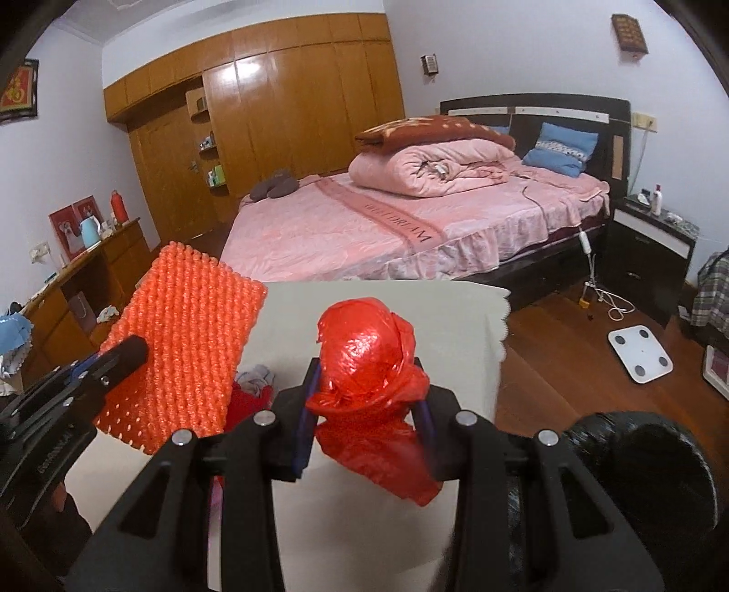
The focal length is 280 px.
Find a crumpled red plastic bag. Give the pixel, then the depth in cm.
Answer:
(364, 355), 10.2 cm

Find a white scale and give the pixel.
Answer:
(640,348)

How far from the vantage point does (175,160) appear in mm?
2688

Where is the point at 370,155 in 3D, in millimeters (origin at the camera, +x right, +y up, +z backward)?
(24, 693, -1226)

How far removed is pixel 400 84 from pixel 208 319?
3750 mm

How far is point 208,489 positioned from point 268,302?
1.495ft

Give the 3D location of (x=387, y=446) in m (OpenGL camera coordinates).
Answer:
(0.008, -0.054, -0.092)

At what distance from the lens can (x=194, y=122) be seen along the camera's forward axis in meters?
2.340

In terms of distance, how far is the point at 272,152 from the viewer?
8.938ft

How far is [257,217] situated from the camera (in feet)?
4.345

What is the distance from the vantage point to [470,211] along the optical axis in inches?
36.28

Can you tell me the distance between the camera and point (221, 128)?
7.754 feet

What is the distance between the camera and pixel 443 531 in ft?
0.532

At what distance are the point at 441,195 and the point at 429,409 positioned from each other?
112.6cm

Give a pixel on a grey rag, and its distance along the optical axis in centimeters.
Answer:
(257,378), 30.2 centimeters

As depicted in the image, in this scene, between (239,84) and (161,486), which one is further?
(239,84)

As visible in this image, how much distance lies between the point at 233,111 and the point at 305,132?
0.896 m

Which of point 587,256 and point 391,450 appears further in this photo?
point 587,256

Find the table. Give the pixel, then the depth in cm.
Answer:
[451, 314], 39.0 cm

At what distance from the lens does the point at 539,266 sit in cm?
99.9
